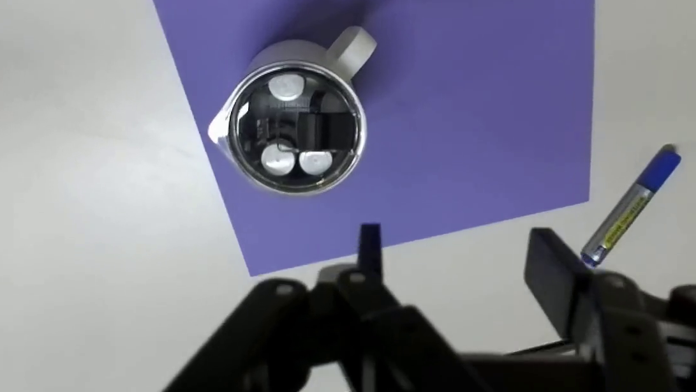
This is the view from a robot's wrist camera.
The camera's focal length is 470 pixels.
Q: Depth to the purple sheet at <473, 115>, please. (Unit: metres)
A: Roughly 0.394 m.
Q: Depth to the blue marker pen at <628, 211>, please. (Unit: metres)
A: Roughly 0.435 m.
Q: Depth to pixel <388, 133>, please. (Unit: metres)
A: Roughly 0.394 m.
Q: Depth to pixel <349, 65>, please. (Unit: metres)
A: Roughly 0.291 m.
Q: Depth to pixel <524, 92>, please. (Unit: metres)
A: Roughly 0.390 m.
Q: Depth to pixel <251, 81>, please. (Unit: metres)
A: Roughly 0.276 m.
